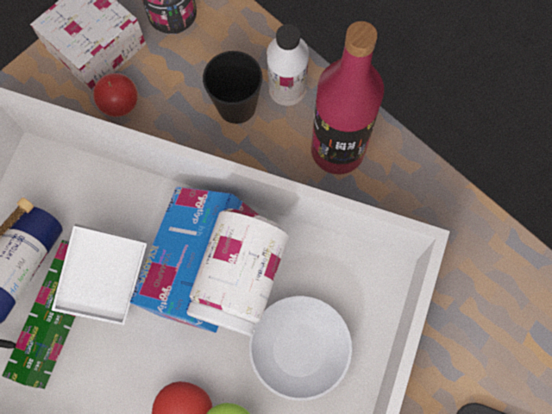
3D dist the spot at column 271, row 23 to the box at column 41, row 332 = 0.541 meters
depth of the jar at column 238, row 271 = 0.739 meters
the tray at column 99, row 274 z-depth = 0.845 meters
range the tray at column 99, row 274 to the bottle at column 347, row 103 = 0.369 meters
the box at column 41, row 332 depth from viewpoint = 0.835 meters
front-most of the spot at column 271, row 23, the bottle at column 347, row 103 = the bottle at column 347, row 103
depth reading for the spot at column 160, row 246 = 0.851 meters
